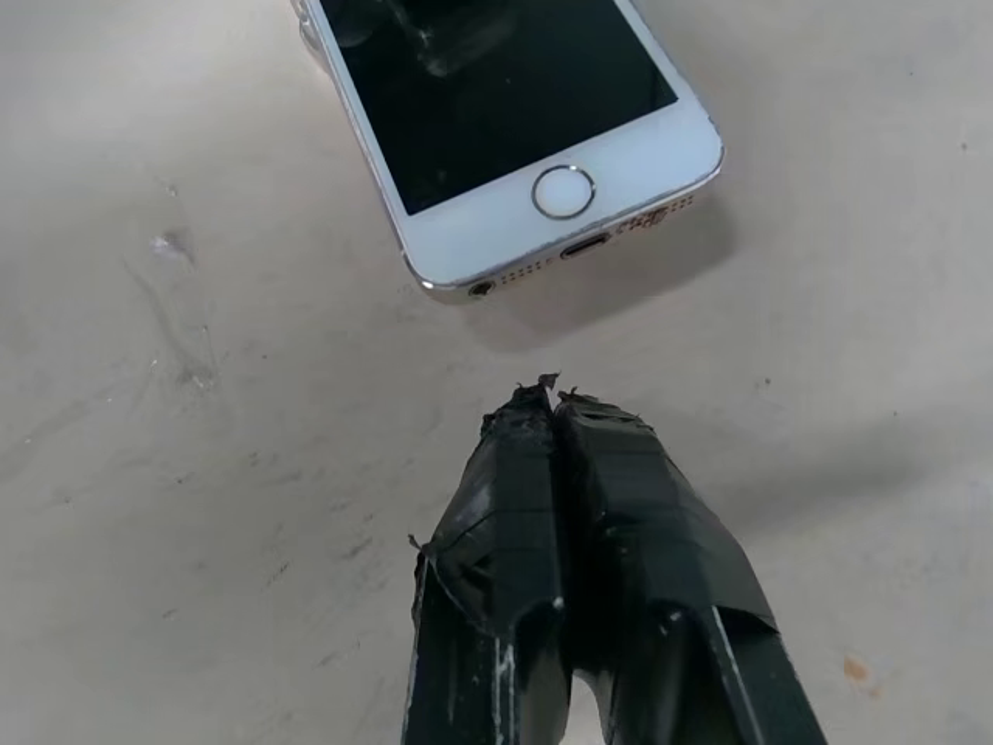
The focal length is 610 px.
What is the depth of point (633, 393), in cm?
11.5
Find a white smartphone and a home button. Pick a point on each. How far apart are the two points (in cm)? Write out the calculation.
White smartphone: pixel (532, 131), depth ≈ 10.9 cm
Home button: pixel (563, 190), depth ≈ 10.6 cm
Gap in the image plane ≈ 1.3 cm
Depth gap = 10.9 - 10.6 = 0.3 cm
Total distance = √(gap in the image plane² + depth gap²) = √(1.3² + 0.3²) = 1.3 cm
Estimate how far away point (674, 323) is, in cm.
11.6
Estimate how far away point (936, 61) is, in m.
0.120
